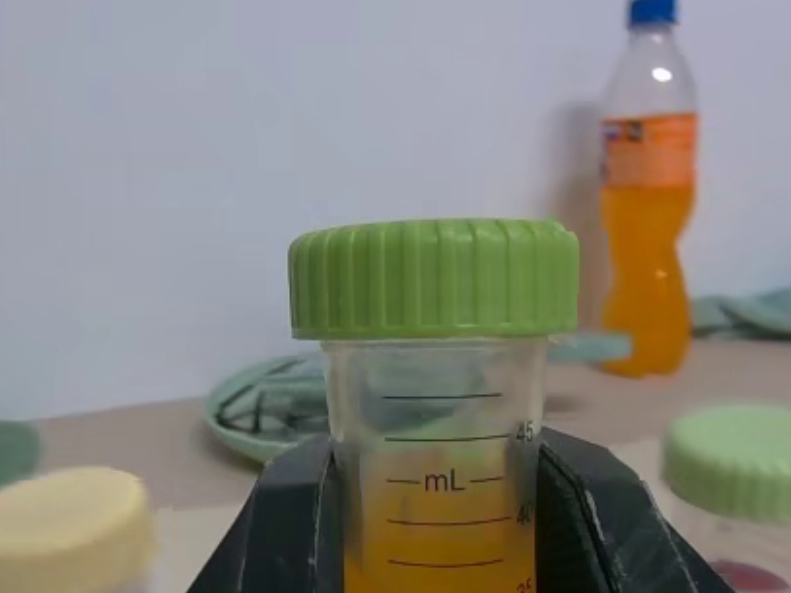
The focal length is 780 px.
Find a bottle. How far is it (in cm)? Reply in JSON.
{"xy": [652, 100], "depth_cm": 50.5}
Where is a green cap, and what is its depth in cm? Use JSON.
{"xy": [451, 279], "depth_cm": 7.9}
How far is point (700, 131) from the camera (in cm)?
59.1
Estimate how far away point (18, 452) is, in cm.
51.0
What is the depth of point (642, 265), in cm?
53.4
